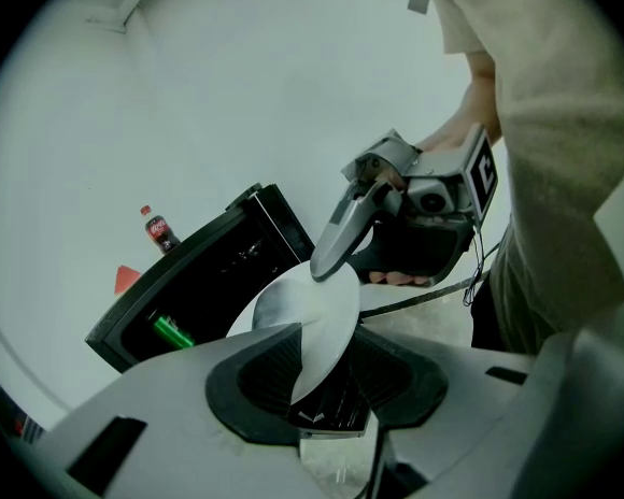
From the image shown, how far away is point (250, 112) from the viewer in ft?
1.705

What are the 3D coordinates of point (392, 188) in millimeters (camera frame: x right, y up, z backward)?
(72, 55, -131)

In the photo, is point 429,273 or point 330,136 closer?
point 429,273

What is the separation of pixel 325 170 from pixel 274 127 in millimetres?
267

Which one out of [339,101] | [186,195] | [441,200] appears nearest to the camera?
[441,200]

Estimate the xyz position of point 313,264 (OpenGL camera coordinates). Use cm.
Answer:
(0.1, -1.3, -14.5)

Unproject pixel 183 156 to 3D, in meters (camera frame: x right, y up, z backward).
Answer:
(-0.618, 0.436, -0.605)

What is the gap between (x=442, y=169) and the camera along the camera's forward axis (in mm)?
82

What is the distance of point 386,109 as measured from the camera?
17.70 inches

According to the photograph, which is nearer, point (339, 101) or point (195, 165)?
point (339, 101)

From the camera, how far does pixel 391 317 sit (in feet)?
3.205

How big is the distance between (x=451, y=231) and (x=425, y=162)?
0.189 feet

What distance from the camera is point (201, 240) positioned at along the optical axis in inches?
9.51

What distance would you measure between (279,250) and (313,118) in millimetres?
516

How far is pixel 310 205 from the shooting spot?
0.690 m

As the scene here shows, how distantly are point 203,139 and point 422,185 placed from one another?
2.907ft

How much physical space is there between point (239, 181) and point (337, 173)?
0.436 metres

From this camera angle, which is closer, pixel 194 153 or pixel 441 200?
pixel 441 200

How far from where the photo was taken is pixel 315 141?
55.5 centimetres

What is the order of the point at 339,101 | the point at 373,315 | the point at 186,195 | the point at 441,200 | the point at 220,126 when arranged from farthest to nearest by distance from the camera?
the point at 373,315 → the point at 186,195 → the point at 220,126 → the point at 339,101 → the point at 441,200

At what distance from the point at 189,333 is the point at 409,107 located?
0.972 metres

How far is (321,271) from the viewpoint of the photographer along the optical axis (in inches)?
5.44

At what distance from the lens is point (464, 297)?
0.758 m
